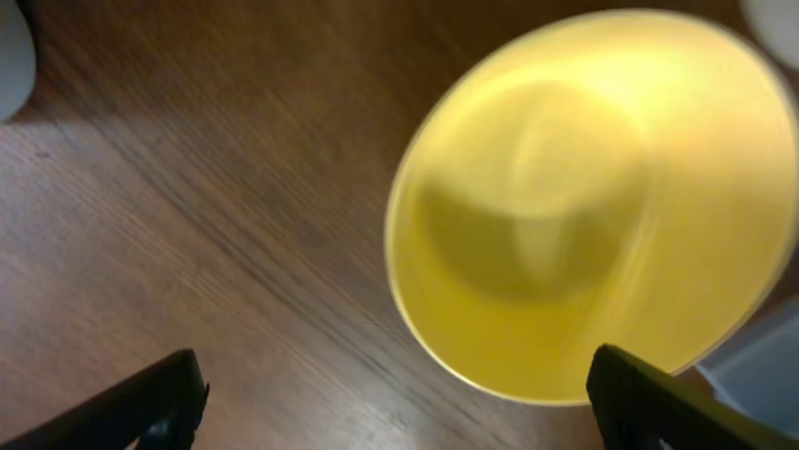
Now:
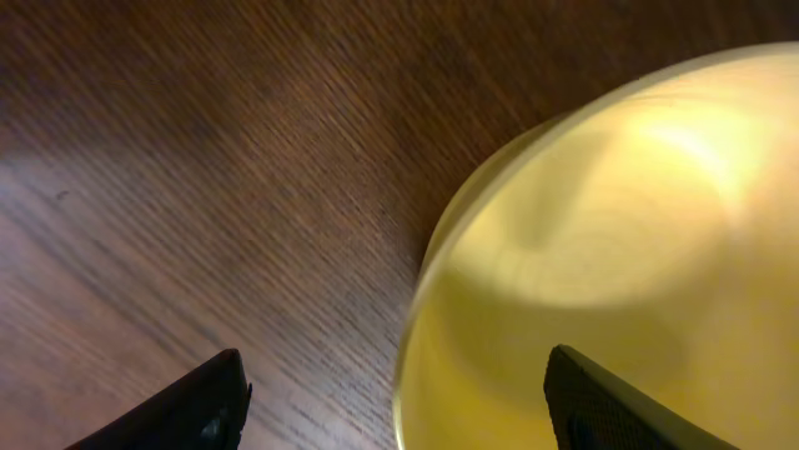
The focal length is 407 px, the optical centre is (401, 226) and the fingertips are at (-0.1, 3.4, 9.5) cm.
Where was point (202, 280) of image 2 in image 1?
[255, 203]
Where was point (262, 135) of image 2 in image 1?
[297, 93]
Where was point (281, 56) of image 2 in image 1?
[309, 36]
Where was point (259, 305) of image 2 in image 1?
[295, 221]
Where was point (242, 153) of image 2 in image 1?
[283, 107]
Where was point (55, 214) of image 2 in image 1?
[155, 156]
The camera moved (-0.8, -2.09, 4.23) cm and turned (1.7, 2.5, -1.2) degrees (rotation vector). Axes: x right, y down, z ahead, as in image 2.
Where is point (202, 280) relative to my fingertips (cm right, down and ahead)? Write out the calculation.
In image 1: (255, 203)
Lens distortion: small
Corrected for the turn = (255, 203) rotated by (-1.7, -2.5, 1.2) degrees = (235, 212)
Shift in y = 212 - 280 = -68 px
Pixels from centre = 212 - 226 = -14 px
Depth = (focal length * move down - pixels from centre * move ahead) / shift = (407 * (-2.09) - (-14) * 4.23) / (-68) = (-850.63 - (-59.22)) / (-68) = -791.41 / (-68) = 11.6 cm
Right of the camera = (x - centre x) * depth / focal length = (202 - 401) * 11.6 / 407 = -5.7 cm
Down from the camera = (y - centre y) * depth / focal length = (280 - 226) * 11.6 / 407 = 1.5 cm
Offset = (right, down, depth) - fingertips = (-5.7, 1.5, 11.6) - (-0.1, 3.4, 9.5) = (-5.6, -1.9, 2.1) cm
Between the fingers? no
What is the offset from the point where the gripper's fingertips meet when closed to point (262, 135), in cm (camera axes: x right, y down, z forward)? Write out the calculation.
In image 1: (297, 93)
Lens distortion: small
Corrected for the turn = (297, 93) rotated by (-1.7, -2.5, 1.2) degrees = (282, 102)
Shift in y = 102 - 135 = -33 px
Pixels from centre = 102 - 226 = -124 px
Depth = (focal length * move down - pixels from centre * move ahead) / shift = (407 * (-2.09) - (-124) * 4.23) / (-33) = (-850.63 - (-524.52)) / (-33) = -326.11 / (-33) = 9.9 cm
Right of the camera = (x - centre x) * depth / focal length = (262 - 401) * 9.9 / 407 = -3.4 cm
Down from the camera = (y - centre y) * depth / focal length = (135 - 226) * 9.9 / 407 = -2.2 cm
Offset = (right, down, depth) - fingertips = (-3.4, -2.2, 9.9) - (-0.1, 3.4, 9.5) = (-3.3, -5.6, 0.4) cm
Between the fingers? no
